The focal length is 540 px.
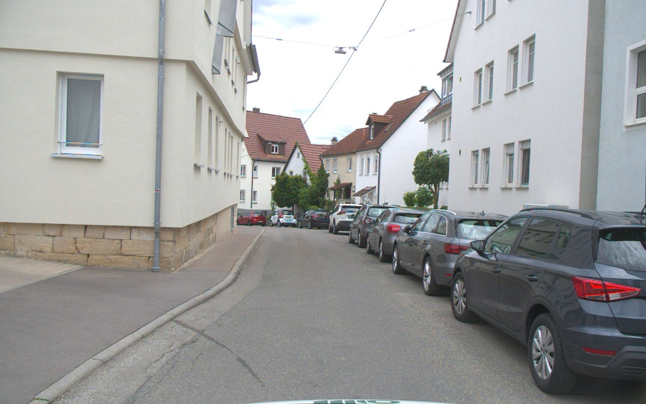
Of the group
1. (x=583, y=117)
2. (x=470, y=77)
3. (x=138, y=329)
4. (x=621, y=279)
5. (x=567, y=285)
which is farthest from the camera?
(x=470, y=77)

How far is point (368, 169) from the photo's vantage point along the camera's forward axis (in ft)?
144

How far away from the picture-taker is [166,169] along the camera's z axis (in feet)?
33.1

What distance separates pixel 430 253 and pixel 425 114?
32844mm

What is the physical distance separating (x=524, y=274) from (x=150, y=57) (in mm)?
7670

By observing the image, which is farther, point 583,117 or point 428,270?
point 583,117

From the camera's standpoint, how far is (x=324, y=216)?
40.4m

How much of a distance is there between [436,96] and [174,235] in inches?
1345

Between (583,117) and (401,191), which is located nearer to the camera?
(583,117)

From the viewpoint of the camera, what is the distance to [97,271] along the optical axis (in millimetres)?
9769

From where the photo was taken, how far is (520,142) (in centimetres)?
1577

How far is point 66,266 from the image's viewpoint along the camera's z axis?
996cm

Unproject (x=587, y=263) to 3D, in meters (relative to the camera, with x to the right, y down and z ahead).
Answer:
(2.16, 0.51, 4.51)

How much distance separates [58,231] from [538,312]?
857 centimetres

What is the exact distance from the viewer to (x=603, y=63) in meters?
11.9

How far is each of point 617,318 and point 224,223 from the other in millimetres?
16260

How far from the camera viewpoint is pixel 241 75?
2212cm

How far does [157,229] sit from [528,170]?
10.6m

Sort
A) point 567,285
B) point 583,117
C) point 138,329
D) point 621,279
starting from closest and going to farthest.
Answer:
point 621,279
point 567,285
point 138,329
point 583,117

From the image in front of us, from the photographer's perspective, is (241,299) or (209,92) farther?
(209,92)

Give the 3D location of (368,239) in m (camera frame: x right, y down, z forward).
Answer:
(1.31, 1.24, 17.45)

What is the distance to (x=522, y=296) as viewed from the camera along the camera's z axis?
5466 millimetres

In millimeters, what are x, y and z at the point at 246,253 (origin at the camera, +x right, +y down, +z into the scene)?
(-2240, 1418, 14863)
